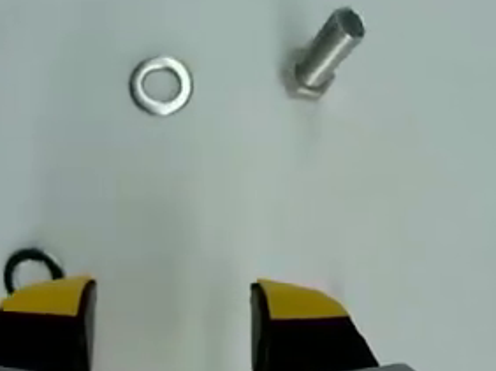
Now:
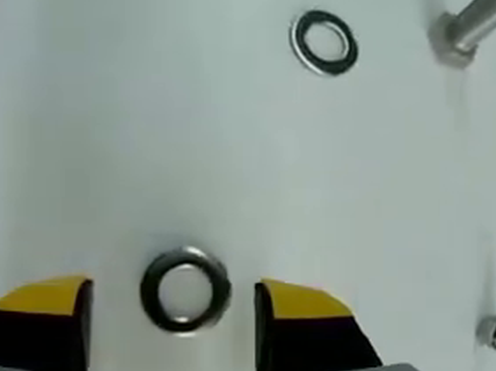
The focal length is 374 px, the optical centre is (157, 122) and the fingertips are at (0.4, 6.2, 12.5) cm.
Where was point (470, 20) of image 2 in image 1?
[310, 60]
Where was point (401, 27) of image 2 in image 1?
[248, 65]
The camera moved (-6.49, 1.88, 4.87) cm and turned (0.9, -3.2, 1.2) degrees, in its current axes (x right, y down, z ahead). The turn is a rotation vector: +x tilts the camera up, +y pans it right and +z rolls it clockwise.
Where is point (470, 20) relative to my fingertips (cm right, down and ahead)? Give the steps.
Same point in image 1: (310, 60)
Lens distortion: too large to triangulate
Depth ≈ 13.3 cm
Right of the camera ≈ 15.7 cm
Down from the camera ≈ -5.1 cm
From the fingertips = (right, down, depth) - fingertips = (15.7, -5.1, 13.3) - (0.4, 6.2, 12.5) = (15.3, -11.3, 0.8) cm
Would the fingertips close on that exact spot? no
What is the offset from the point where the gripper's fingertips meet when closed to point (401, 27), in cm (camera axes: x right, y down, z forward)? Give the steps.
Same point in image 1: (248, 65)
Lens distortion: too large to triangulate
Depth ≈ 16.5 cm
Right of the camera ≈ 13.1 cm
Down from the camera ≈ -5.1 cm
From the fingertips = (right, down, depth) - fingertips = (13.1, -5.1, 16.5) - (0.4, 6.2, 12.5) = (12.7, -11.3, 4.0) cm
Would the fingertips close on that exact spot? no
